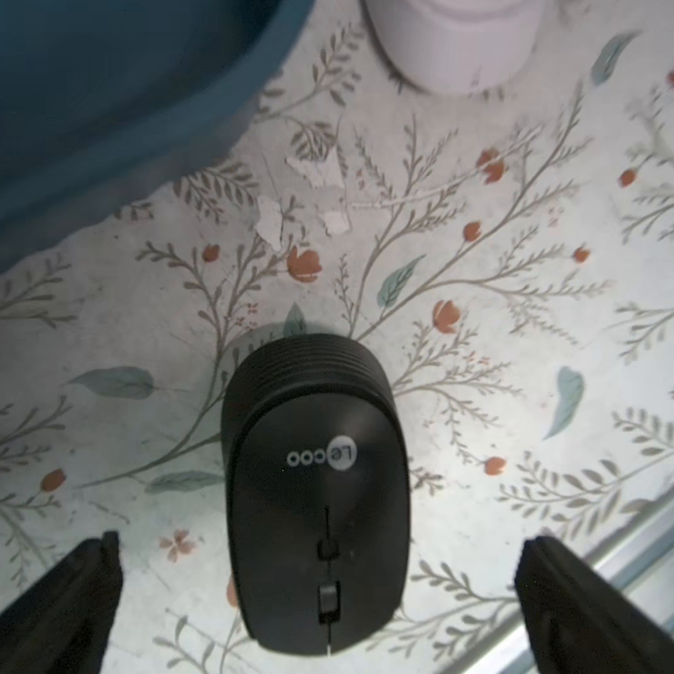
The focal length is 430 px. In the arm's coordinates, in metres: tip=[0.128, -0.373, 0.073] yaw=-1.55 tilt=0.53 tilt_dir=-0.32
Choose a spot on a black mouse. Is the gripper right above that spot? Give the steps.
Black mouse: at (317, 496)
Going straight down, the gripper lands at: (294, 505)
Offset right in the image ~ 0.007 m
Offset up in the image ~ 0.003 m
Image right, in the arm's axes = (cos(yaw), sin(yaw)) = (cos(-1.55), sin(-1.55)) = (0.021, -1.000)
Image up, in the arm's axes = (-sin(yaw), cos(yaw)) = (1.000, 0.021)
Move = offset right * image right + offset up * image up = 0.007 * (0.021, -1.000) + 0.003 * (1.000, 0.021) = (0.003, -0.007) m
New position = tip + move = (0.128, -0.373) + (0.003, -0.007) = (0.131, -0.380) m
Distance to move = sqrt(0.003**2 + (-0.007)**2) = 0.008 m
Lined up (within 0.02 m)? 0.008 < 0.02, so yes
